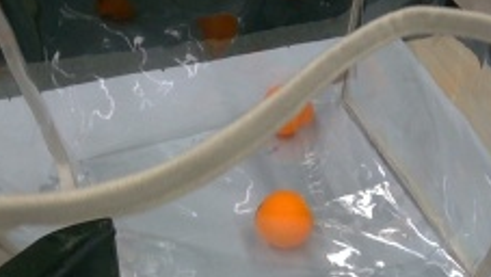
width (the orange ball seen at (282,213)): 1.5 inches
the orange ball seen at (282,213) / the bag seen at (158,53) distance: 6.1 inches
